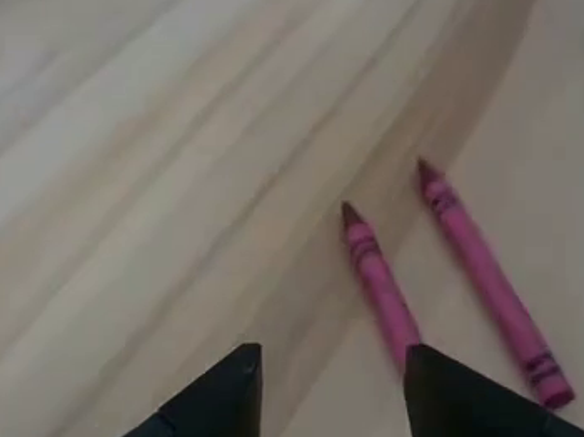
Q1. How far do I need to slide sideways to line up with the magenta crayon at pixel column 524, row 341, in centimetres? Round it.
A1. I'd say 6 cm to the right.

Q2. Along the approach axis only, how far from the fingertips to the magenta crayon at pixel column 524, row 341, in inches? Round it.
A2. 2 in in the pointing direction.

